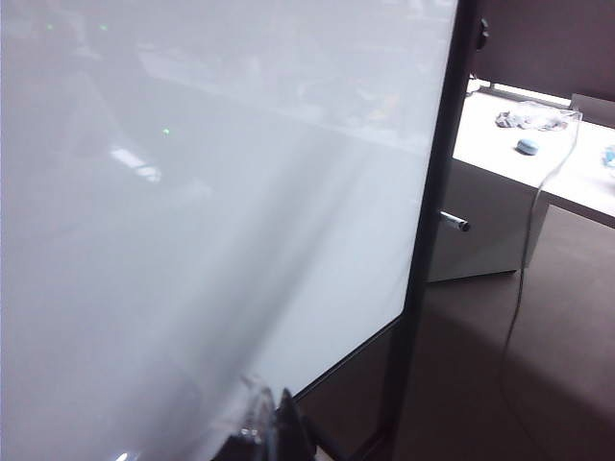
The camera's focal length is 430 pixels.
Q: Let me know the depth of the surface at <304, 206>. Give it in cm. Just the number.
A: 45
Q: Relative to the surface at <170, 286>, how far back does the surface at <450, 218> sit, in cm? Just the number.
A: 27
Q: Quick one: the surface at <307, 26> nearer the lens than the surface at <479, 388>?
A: yes
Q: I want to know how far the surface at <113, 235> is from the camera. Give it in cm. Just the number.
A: 32
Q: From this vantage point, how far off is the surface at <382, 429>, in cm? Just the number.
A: 96
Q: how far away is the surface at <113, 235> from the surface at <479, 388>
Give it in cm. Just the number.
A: 144
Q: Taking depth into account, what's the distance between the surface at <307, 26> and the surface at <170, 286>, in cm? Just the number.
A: 25
